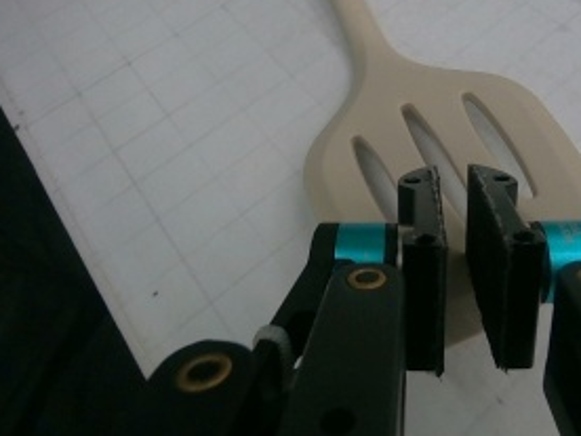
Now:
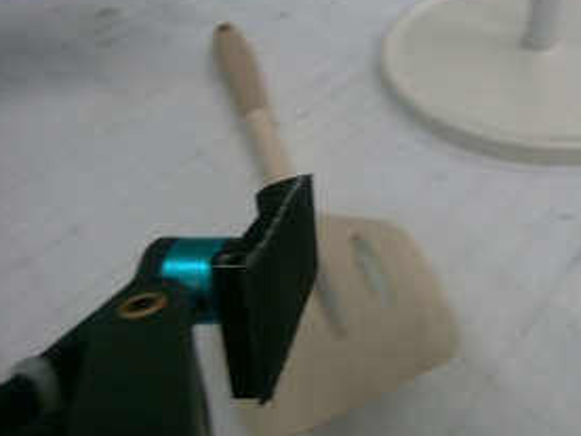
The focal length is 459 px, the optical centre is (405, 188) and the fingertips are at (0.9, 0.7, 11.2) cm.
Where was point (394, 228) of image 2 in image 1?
[519, 89]
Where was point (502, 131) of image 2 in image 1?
out of view
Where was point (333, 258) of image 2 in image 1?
[444, 122]
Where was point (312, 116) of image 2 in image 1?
out of view
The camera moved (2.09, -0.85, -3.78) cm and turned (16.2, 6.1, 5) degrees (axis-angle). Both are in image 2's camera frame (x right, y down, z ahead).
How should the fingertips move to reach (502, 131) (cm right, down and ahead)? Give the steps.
In image 1: out of view, so can't triangulate
Depth by eye ~ 24.5 cm
Right of the camera = (x - centre x) * depth / focal length = (502 - 405) * 24.5 / 459 = 5.2 cm
Down from the camera = (y - centre y) * depth / focal length = (131 - 188) * 24.5 / 459 = -3.0 cm
Offset = (right, down, depth) - fingertips = (5.2, -3.0, 24.5) - (0.9, 0.7, 11.2) = (4.3, -3.7, 13.3) cm
Between the fingers? no
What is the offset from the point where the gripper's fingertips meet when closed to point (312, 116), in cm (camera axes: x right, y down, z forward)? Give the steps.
In image 1: out of view, so can't triangulate
Depth by eye ~ 27.8 cm
Right of the camera = (x - centre x) * depth / focal length = (312 - 405) * 27.8 / 459 = -5.6 cm
Down from the camera = (y - centre y) * depth / focal length = (116 - 188) * 27.8 / 459 = -4.4 cm
Offset = (right, down, depth) - fingertips = (-5.6, -4.4, 27.8) - (0.9, 0.7, 11.2) = (-6.5, -5.1, 16.6) cm
Between the fingers? no
